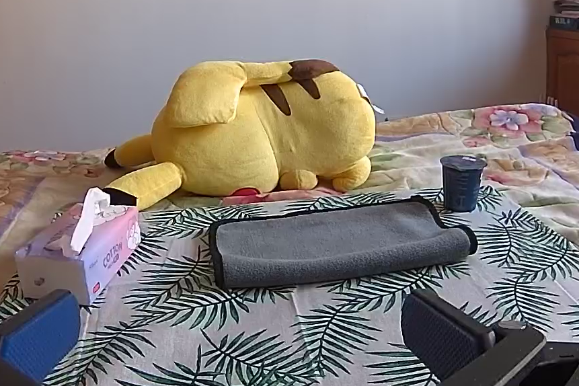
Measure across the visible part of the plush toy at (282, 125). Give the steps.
Real size ≈ 45.1 cm
Opposite edges: (132, 139), (374, 117)
Size in the image = √((374 - 132)² + (139 - 117)²) = 243 px
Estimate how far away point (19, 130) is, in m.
1.832
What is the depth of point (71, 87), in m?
1.786
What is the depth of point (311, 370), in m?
0.372
